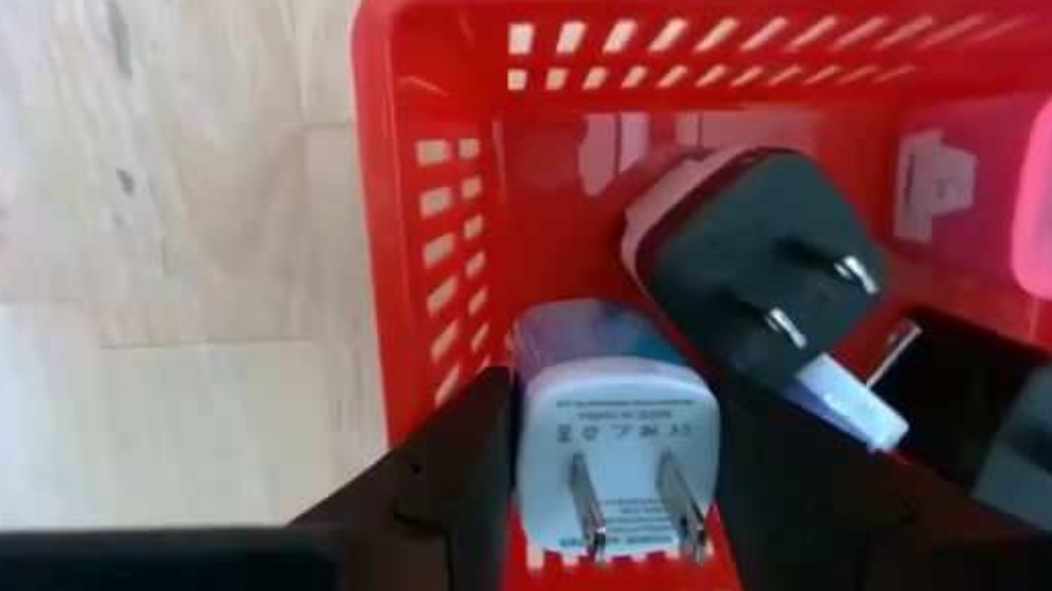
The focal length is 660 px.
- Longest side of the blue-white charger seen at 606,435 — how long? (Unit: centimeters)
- Roughly 3.9 centimeters
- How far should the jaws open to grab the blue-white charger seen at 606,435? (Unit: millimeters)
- Roughly 28 millimeters
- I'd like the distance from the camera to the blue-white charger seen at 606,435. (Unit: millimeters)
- Roughly 89 millimeters
